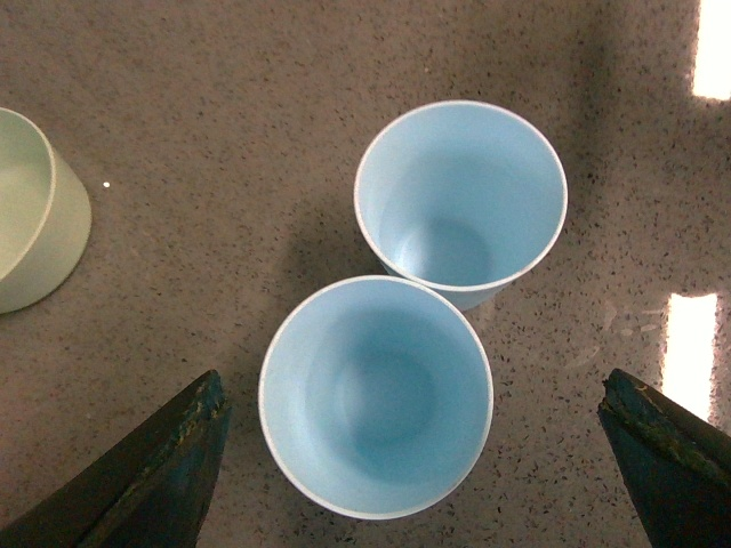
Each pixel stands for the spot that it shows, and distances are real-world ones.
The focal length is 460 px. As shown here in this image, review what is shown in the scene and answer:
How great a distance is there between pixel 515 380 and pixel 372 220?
0.356 ft

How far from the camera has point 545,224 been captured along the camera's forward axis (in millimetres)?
170

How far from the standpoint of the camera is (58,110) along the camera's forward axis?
0.983ft

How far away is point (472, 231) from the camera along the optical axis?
0.780 feet

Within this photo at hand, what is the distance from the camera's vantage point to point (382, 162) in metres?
0.180

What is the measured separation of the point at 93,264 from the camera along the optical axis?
0.263m

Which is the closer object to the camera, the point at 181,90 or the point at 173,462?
the point at 173,462

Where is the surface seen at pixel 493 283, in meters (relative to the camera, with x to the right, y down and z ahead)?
(0.043, 0.001, 0.152)

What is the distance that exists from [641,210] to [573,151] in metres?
0.048

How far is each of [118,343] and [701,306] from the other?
30.5 cm

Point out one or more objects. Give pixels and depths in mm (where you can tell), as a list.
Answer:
- table [230, 93]: 288 mm
- blue cups [377, 394]: 225 mm
- green bowl [29, 223]

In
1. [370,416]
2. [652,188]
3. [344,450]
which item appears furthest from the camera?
[652,188]

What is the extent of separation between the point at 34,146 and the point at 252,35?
0.149m

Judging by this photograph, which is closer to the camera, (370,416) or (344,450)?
(344,450)

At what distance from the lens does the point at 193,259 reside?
0.257m

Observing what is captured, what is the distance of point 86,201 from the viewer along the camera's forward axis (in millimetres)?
259

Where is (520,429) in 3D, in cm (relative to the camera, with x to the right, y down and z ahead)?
(7.4, 7.1, 21.5)

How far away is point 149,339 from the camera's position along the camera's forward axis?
0.247 m
